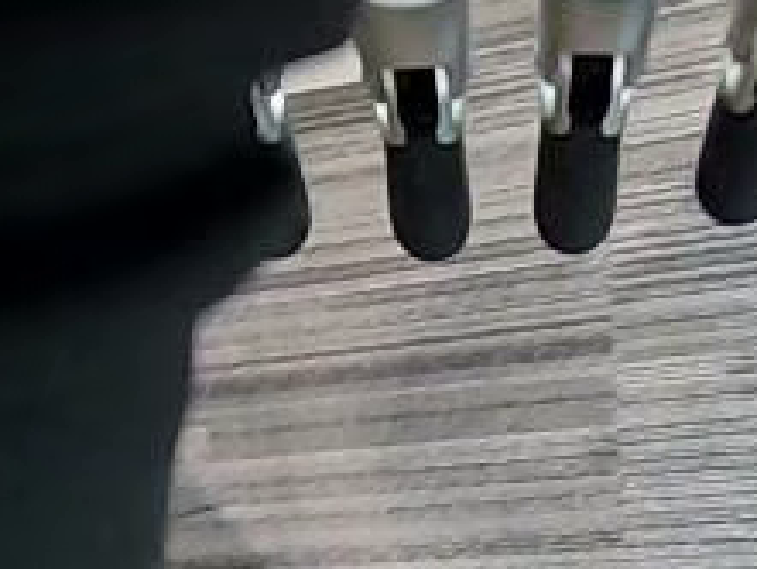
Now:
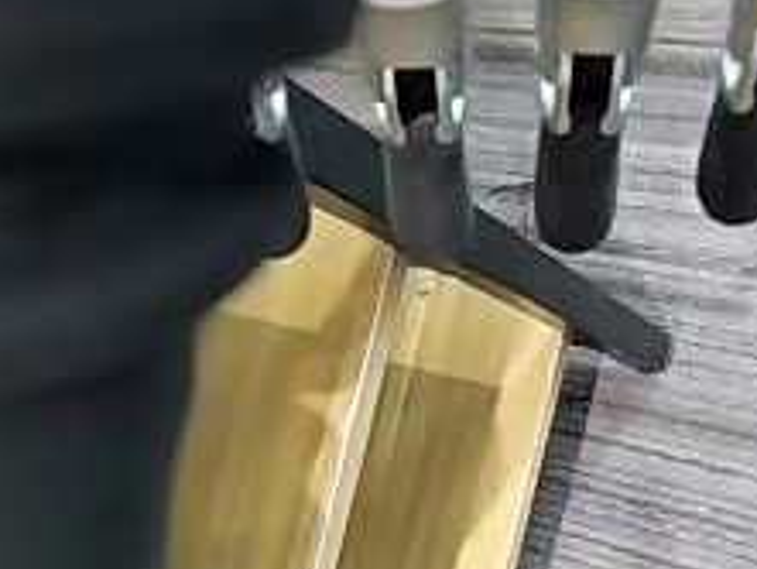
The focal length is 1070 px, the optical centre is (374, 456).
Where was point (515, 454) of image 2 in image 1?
out of view
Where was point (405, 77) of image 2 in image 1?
on the gripper
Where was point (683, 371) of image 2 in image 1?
out of view
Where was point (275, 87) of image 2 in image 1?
on the gripper
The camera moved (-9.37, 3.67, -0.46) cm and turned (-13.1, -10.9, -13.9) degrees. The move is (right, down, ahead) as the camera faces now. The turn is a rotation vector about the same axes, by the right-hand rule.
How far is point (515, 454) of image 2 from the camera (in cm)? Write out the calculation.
Match in image 1: out of view, so can't triangulate
Depth by eye ≈ 58.2 cm
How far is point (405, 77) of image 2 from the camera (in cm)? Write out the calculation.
Match in image 1: it moves with the camera, so can't triangulate
Depth by eye ≈ 14.7 cm
